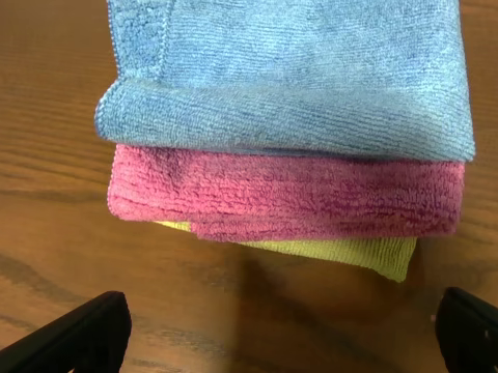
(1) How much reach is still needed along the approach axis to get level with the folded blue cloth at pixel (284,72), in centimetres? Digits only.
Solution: 8.1
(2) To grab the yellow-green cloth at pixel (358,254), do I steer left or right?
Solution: right
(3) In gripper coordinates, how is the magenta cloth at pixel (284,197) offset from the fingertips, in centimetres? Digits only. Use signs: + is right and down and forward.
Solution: 0.4, -0.5, 5.6
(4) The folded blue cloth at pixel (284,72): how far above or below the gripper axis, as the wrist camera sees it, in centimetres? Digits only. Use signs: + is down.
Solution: -5.3
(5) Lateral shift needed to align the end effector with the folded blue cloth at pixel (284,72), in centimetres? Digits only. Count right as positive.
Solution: 0.4
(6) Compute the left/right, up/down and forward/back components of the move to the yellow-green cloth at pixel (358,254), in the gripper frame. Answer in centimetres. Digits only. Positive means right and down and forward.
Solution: 4.1, 3.1, 6.4
